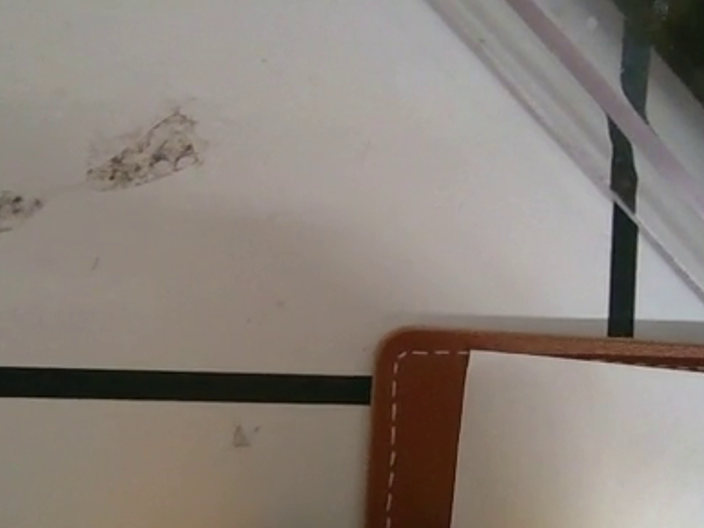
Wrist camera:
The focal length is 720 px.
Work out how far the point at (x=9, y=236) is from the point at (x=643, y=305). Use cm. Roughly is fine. 9
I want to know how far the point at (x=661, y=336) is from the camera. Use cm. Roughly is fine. 10
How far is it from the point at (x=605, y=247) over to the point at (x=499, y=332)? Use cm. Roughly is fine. 2
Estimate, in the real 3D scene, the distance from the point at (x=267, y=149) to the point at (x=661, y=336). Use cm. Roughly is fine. 6
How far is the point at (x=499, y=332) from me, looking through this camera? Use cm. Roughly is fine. 10
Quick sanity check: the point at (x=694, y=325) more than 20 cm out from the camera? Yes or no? No.
